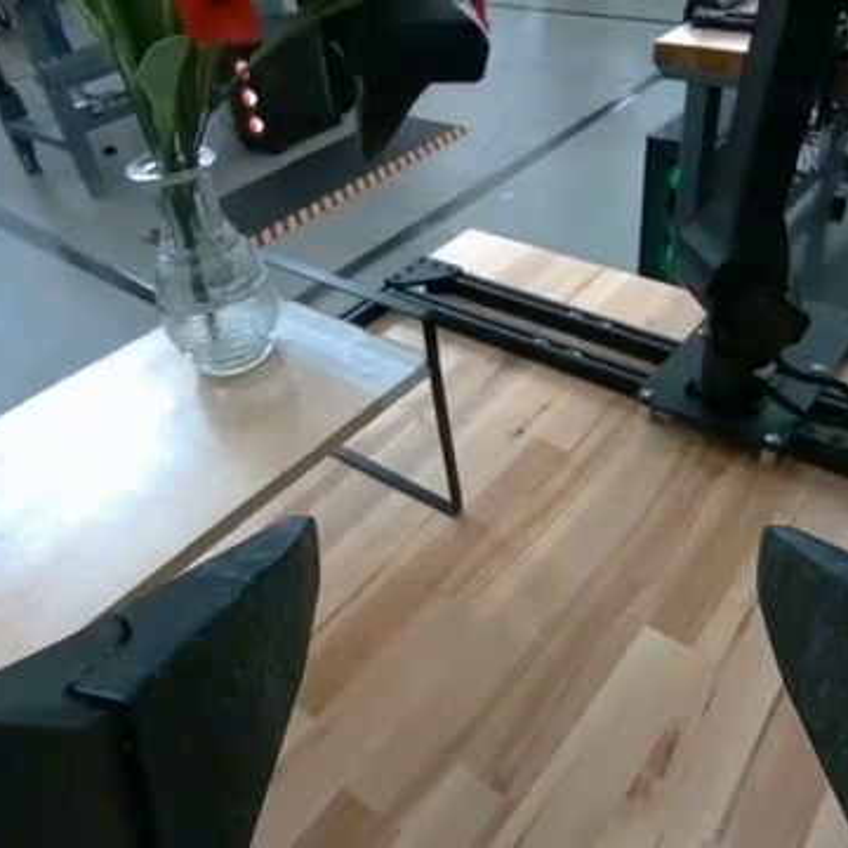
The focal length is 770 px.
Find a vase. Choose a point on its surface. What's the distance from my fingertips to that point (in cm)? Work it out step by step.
Where the fingertips would meet: at (551, 563), depth ≈ 11.0 cm
Vase: at (217, 297), depth ≈ 44.1 cm
Ahead = object depth − fingertip depth = 44.1 − 11.0 = 33.1 cm
Right of the fingertips ≈ -16.2 cm
Down from the fingertips ≈ -9.6 cm
Distance = √(ahead² + right² + down²) = √(33.1² + (-16.2)² + (-9.6)²) = 38.1 cm
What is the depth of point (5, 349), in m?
2.39
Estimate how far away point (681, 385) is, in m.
0.65
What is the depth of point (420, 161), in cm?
324.5
